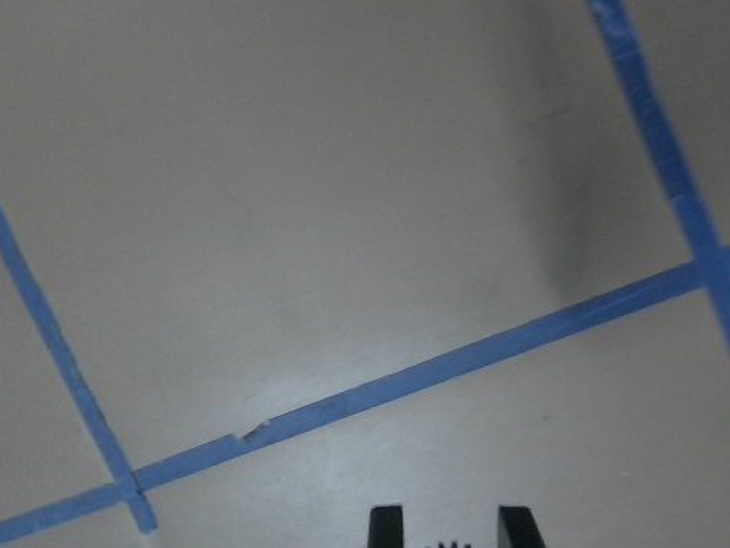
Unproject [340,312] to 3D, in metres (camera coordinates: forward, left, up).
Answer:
(0.259, 0.009, -0.015)

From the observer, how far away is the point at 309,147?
0.825ft

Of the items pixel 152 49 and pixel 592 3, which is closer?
pixel 592 3

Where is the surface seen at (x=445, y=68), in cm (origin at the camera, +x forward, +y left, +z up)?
(23.7, -2.8, 7.1)

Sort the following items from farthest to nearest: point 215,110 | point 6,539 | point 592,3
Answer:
point 6,539, point 215,110, point 592,3

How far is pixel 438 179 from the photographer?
0.244 meters

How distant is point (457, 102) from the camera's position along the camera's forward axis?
0.238m

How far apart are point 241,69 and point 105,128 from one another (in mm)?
59

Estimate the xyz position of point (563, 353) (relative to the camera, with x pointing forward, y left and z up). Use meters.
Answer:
(0.244, -0.072, -0.029)

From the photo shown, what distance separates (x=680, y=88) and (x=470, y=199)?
0.077m

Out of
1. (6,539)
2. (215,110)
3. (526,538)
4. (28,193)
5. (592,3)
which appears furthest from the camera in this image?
(6,539)

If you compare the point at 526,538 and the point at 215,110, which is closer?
the point at 526,538

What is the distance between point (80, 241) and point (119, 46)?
7.6 centimetres

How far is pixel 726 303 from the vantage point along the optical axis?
0.752 ft

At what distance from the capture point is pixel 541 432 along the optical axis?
0.819 feet

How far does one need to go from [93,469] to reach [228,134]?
15.3 centimetres

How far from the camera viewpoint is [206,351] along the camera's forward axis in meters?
0.273

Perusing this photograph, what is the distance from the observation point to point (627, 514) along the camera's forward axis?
24.8cm

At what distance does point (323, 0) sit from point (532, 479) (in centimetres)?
18.9

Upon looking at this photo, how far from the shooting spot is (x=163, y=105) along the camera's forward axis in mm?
261

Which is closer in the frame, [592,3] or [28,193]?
[592,3]

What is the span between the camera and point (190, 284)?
0.270m

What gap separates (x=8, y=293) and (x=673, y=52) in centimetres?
26.8
